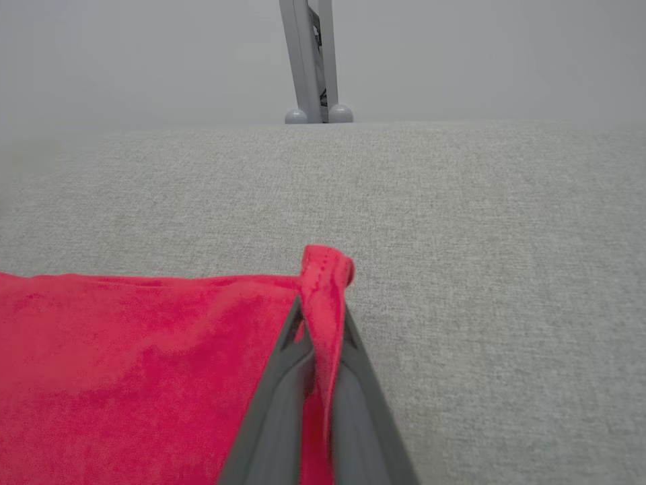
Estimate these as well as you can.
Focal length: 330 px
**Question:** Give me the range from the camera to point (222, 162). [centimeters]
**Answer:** 24.0 centimeters

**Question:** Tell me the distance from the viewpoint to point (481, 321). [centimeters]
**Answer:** 13.6 centimeters

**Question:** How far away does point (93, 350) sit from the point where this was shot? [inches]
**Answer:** 5.1 inches

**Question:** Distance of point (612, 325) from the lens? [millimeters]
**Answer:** 131 millimeters

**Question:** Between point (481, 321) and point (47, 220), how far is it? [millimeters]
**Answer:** 255 millimeters

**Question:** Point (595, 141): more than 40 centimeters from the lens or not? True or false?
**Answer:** False

